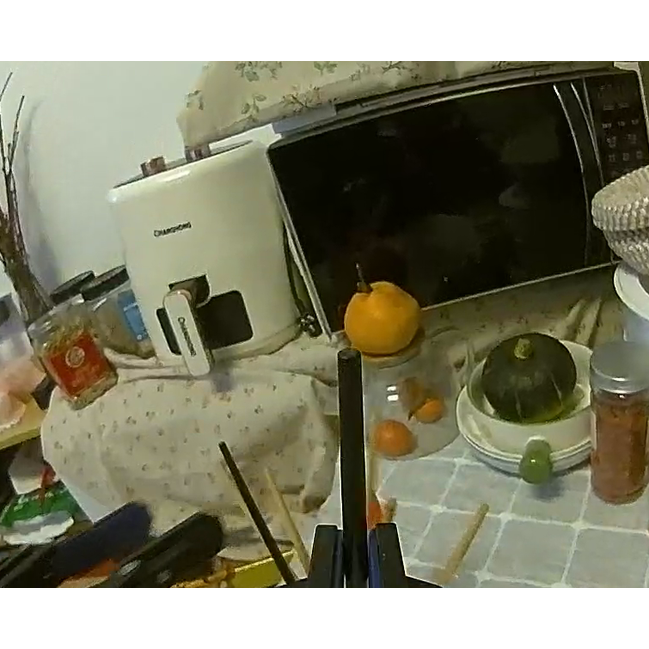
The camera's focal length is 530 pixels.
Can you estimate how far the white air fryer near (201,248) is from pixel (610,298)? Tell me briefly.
54.9 centimeters or so.
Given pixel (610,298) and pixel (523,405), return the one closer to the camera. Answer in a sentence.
Pixel (523,405) is the nearer one.
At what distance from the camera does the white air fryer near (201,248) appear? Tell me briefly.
Around 67.6 centimeters.
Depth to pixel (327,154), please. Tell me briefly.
Close to 56.4 centimeters.
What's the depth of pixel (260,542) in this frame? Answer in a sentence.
I'd say 77.7 centimeters.
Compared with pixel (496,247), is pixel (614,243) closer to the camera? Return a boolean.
True
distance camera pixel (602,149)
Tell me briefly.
Maybe 53.5 centimeters.
